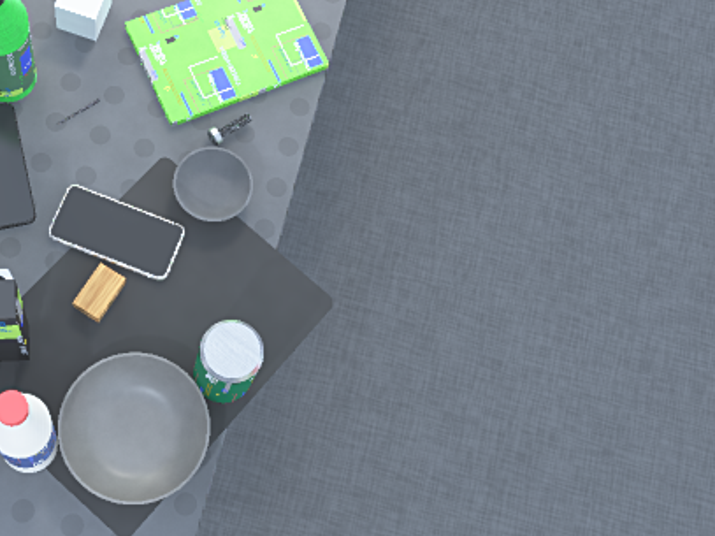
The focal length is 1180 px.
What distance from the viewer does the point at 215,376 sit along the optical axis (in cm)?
120.0

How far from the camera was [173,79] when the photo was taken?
140.2 centimetres

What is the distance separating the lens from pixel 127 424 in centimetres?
128.3

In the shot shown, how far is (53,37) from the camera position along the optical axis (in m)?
1.401

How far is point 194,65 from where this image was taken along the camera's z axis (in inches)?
55.59

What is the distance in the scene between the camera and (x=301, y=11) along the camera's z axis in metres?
1.460

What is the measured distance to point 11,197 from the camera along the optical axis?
1.326 metres

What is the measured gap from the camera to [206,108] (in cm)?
139.9

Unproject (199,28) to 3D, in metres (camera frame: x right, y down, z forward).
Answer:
(-0.193, -0.292, 1.428)

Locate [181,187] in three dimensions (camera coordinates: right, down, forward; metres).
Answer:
(-0.204, -0.094, 1.362)

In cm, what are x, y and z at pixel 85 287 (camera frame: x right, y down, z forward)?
(-30.4, 2.2, 130.2)

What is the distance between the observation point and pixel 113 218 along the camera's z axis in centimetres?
134.2
